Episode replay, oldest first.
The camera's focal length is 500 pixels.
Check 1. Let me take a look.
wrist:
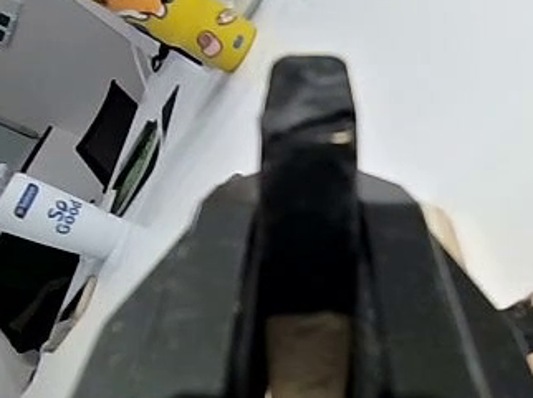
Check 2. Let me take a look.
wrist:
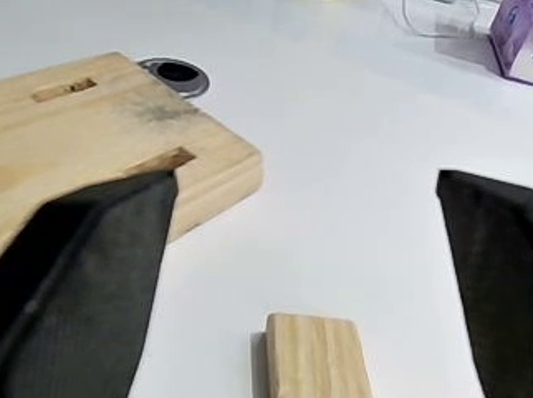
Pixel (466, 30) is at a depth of 21.6 inches.
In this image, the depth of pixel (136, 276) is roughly 3.4 inches.
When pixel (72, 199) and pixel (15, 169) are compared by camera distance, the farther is pixel (15, 169).
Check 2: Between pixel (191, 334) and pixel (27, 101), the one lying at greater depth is pixel (27, 101).
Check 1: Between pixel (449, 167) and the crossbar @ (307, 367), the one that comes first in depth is the crossbar @ (307, 367).
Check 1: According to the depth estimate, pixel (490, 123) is 6.9 inches from the camera.
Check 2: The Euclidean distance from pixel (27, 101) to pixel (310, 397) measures 8.3 inches.
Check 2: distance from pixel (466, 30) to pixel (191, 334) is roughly 19.3 inches
